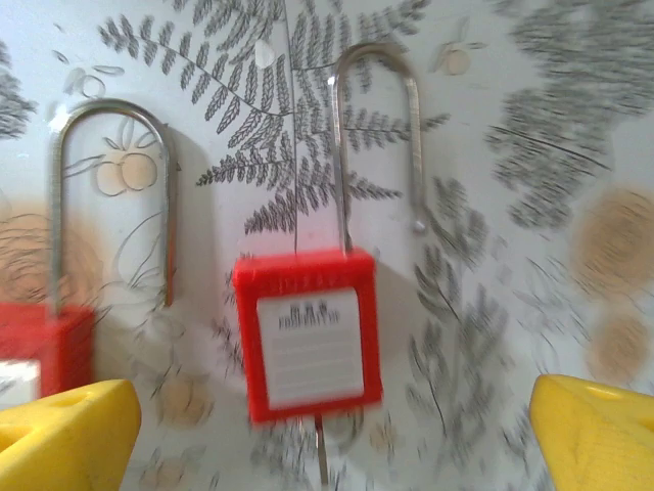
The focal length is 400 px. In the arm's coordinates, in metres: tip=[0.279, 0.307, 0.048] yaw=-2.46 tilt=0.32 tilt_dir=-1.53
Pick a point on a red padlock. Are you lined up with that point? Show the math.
Red padlock: at (310, 332)
Going straight down, the gripper lands at: (321, 361)
Gap right in the image ≈ -0.003 m
Gap up in the image ≈ 0.009 m
Image right, in the arm's axes = (cos(yaw), sin(yaw)) = (cos(-2.46), sin(-2.46)) = (-0.777, -0.630)
Image up, in the arm's axes = (-sin(yaw), cos(yaw)) = (0.630, -0.777)
Move = gap right * image right + gap up * image up = -0.003 * (-0.777, -0.630) + 0.009 * (0.630, -0.777) = (0.008, -0.005) m
Target = tip + move = (0.279, 0.307) + (0.008, -0.005) = (0.287, 0.302) m
Length of the move = sqrt(0.008^2 + (-0.005)^2) = 0.009 m
Lined up (within 0.02 m)? 0.009 < 0.02, so yes
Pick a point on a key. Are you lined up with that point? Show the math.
Key: at (320, 458)
Going straight down, the gripper lands at: (321, 361)
Gap right in the image ≈ 0.002 m
Gap up in the image ≈ -0.047 m
Image right, in the arm's axes = (cos(yaw), sin(yaw)) = (cos(-2.46), sin(-2.46)) = (-0.777, -0.630)
Image up, in the arm's axes = (-sin(yaw), cos(yaw)) = (0.630, -0.777)
Move = gap right * image right + gap up * image up = 0.002 * (-0.777, -0.630) + (-0.047) * (0.630, -0.777) = (-0.031, 0.035) m
Target = tip + move = (0.279, 0.307) + (-0.031, 0.035) = (0.248, 0.342) m
Length of the move = sqrt((-0.031)^2 + 0.035^2) = 0.047 m
Lined up (within 0.02 m)? 0.047 >= 0.02, so no
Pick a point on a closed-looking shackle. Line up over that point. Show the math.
Closed-looking shackle: at (107, 194)
Going straight down, the gripper lands at: (321, 361)
Gap right in the image ≈ -0.057 m
Gap up in the image ≈ 0.047 m
Image right, in the arm's axes = (cos(yaw), sin(yaw)) = (cos(-2.46), sin(-2.46)) = (-0.777, -0.630)
Image up, in the arm's axes = (-sin(yaw), cos(yaw)) = (0.630, -0.777)
Move = gap right * image right + gap up * image up = -0.057 * (-0.777, -0.630) + 0.047 * (0.630, -0.777) = (0.074, -0.001) m
Target = tip + move = (0.279, 0.307) + (0.074, -0.001) = (0.353, 0.306) m
Length of the move = sqrt(0.074^2 + (-0.001)^2) = 0.074 m
Lined up before the move (within 0.02 m)? 0.074 >= 0.02, so no
